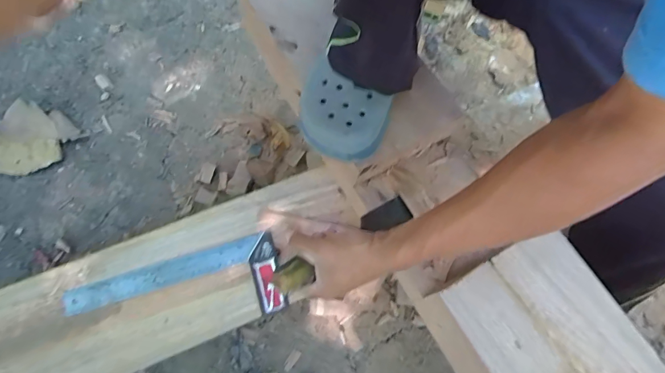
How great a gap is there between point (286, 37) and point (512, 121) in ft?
1.35

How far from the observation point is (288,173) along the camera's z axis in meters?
0.92

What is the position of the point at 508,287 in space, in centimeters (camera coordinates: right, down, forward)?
(20.3, 11.7, 44.4)

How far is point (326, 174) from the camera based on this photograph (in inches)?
24.65

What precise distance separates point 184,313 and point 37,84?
0.81m

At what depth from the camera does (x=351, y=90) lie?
0.46 meters

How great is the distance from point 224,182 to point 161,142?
202 mm

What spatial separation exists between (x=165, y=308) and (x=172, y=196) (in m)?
0.42

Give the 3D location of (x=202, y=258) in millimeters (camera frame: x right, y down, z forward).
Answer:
(-195, 109, 577)

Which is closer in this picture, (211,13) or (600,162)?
(600,162)

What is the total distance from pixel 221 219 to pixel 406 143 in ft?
1.01

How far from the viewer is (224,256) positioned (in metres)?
0.58

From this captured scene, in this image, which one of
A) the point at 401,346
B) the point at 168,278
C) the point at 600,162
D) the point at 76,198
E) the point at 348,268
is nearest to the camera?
the point at 600,162

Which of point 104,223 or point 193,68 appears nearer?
point 104,223

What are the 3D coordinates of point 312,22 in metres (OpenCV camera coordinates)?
(-0.029, -0.238, 0.558)

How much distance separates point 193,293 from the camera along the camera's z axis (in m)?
0.56

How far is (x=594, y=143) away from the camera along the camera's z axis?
256 mm

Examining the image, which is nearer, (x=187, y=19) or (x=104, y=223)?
(x=104, y=223)

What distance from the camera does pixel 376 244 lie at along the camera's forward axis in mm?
384

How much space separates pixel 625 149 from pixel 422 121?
0.928ft

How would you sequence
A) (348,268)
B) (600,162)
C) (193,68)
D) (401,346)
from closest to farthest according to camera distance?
(600,162) → (348,268) → (401,346) → (193,68)

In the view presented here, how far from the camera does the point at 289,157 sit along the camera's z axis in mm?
930

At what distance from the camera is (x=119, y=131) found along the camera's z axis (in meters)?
0.96
